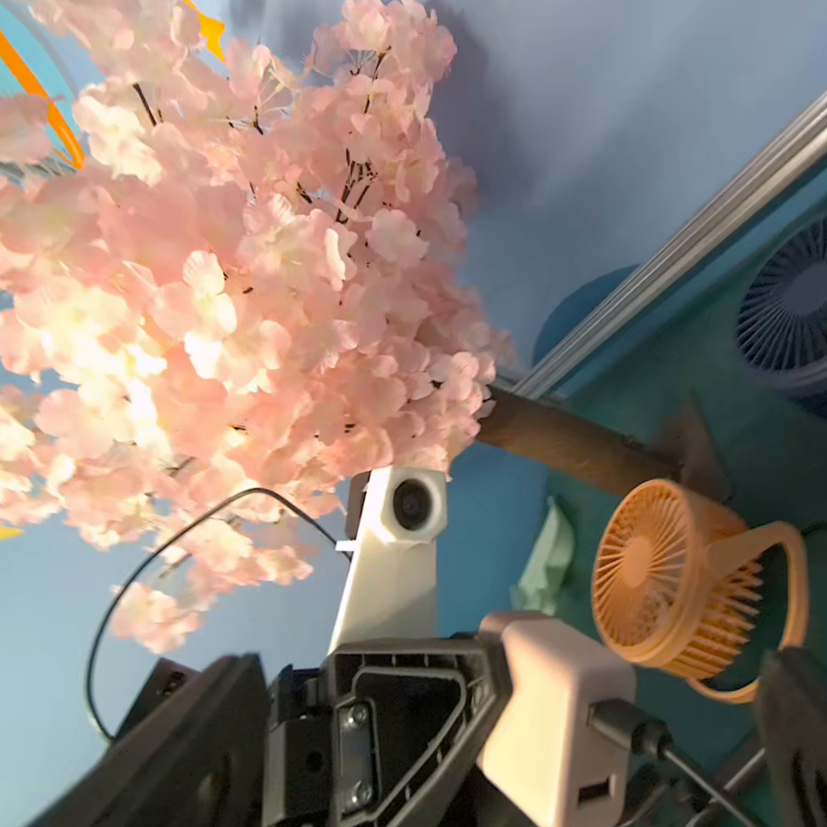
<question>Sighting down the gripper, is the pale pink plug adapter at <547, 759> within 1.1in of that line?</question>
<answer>nope</answer>
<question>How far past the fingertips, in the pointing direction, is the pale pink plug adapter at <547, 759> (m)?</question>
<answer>Around 0.022m to go.</answer>
